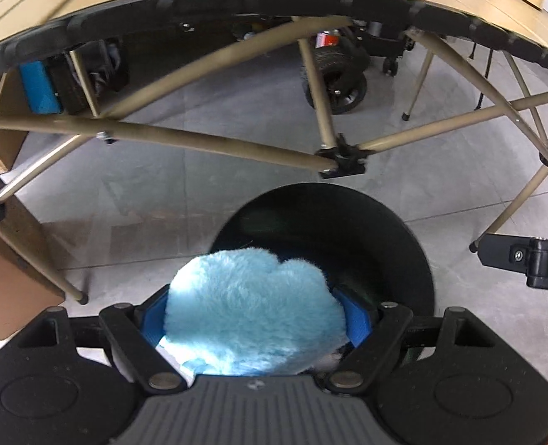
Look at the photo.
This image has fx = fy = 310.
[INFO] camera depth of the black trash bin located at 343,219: 35cm
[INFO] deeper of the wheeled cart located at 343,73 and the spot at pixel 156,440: the wheeled cart located at 343,73
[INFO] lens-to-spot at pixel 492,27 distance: 9cm
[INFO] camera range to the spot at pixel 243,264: 13cm
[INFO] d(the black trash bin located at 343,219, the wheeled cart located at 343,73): 49cm
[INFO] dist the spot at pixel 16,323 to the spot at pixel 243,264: 60cm
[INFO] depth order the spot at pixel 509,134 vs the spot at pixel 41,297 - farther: the spot at pixel 509,134
